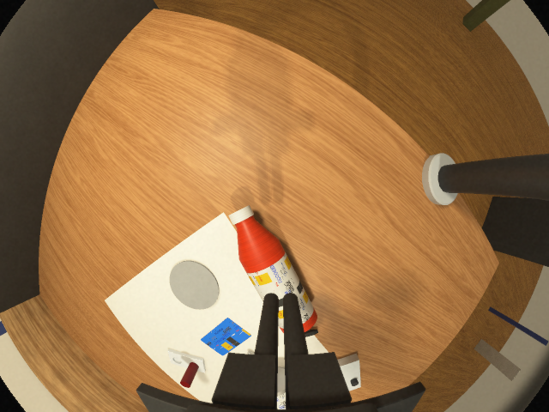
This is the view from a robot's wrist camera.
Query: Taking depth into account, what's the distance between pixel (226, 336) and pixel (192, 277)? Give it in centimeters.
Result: 12.5cm
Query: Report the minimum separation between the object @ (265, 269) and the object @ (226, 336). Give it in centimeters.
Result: 6.7cm
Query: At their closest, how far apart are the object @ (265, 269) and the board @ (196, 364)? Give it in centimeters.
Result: 19.2cm
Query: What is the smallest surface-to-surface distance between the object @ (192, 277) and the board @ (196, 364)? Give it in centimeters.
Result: 12.8cm
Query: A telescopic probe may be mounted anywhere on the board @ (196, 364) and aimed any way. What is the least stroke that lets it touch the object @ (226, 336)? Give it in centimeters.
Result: 4.1cm
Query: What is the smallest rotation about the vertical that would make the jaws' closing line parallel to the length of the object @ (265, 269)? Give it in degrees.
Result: 64 deg
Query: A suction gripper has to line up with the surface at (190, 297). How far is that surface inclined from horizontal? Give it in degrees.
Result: 0 deg
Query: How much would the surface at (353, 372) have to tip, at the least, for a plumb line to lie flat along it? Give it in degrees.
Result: 90 deg
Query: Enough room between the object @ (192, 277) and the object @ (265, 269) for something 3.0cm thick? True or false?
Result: true
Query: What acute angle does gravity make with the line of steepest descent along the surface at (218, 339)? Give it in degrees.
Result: 90 deg
